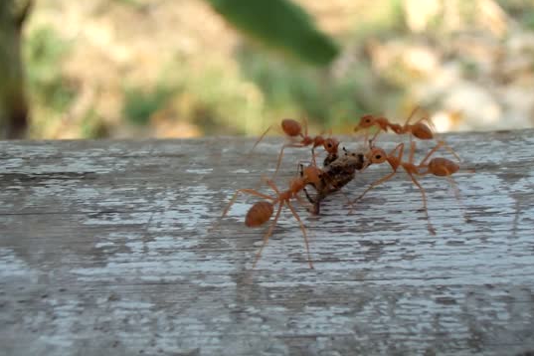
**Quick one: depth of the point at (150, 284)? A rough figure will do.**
~3 inches

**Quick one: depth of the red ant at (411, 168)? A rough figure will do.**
~4 inches

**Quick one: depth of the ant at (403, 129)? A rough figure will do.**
~5 inches

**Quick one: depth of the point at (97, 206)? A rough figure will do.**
~4 inches

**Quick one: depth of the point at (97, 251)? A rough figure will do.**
~3 inches

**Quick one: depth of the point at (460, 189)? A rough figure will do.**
~4 inches

